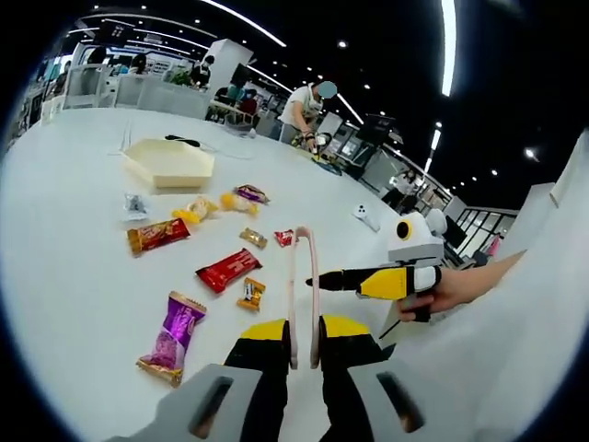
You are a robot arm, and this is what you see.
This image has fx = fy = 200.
| proximity winner the spot at pixel column 151, row 314 vs the spot at pixel column 220, row 78 | The spot at pixel column 151, row 314 |
| the cream tray located at column 170, row 163 distance from viewpoint | 0.347 meters |
| spatial distance the small orange candy located at column 248, row 293 to the spot at pixel column 143, row 215 | 0.174 meters |
| the little red packet located at column 283, row 238 camera distance | 0.340 meters |
| measured depth of the brown-red bar located at column 156, row 234 | 0.191 meters |
| distance from the cream tray located at column 170, row 163 to the purple packet located at column 170, row 330 | 0.366 meters |
| dist the little red packet located at column 283, row 238 to the long red bar located at column 227, row 268 | 0.141 meters |
